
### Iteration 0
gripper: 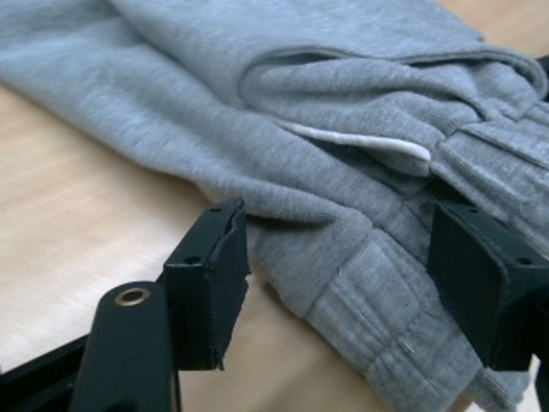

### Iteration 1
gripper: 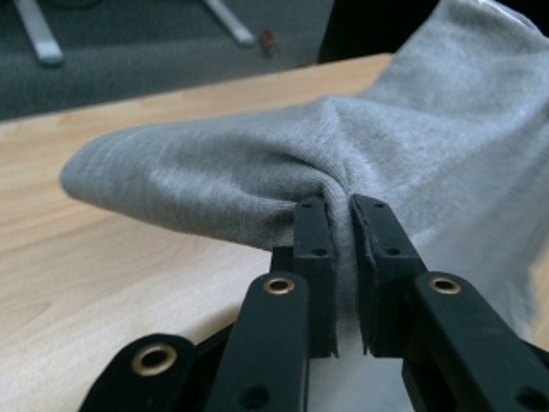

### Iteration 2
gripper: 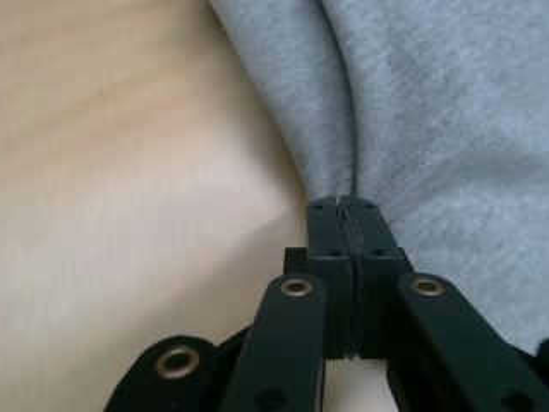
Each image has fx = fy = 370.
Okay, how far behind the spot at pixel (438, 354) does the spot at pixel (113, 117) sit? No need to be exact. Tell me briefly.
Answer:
3 inches farther.
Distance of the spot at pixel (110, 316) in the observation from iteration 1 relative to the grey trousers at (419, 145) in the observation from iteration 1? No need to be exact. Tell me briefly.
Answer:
About 9 inches, straight-line.
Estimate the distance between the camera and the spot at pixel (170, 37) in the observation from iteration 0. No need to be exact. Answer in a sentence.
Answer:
The camera is 5 inches from the spot at pixel (170, 37) in the observation from iteration 0.
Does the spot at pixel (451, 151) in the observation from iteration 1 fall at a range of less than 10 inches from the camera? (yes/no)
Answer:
Yes
